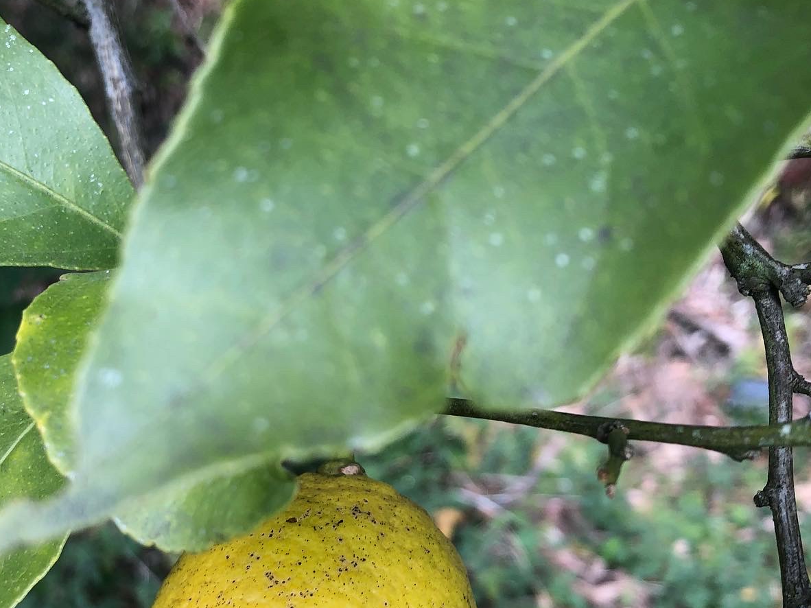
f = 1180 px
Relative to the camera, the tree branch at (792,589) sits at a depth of 252 mm.
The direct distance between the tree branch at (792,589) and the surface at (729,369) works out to 745 mm.
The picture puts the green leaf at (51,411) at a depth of 222 mm.
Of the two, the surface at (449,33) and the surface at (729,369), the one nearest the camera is the surface at (449,33).
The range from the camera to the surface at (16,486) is 257 mm.
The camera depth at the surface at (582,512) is 870 mm.
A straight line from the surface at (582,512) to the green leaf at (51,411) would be 690 mm long.
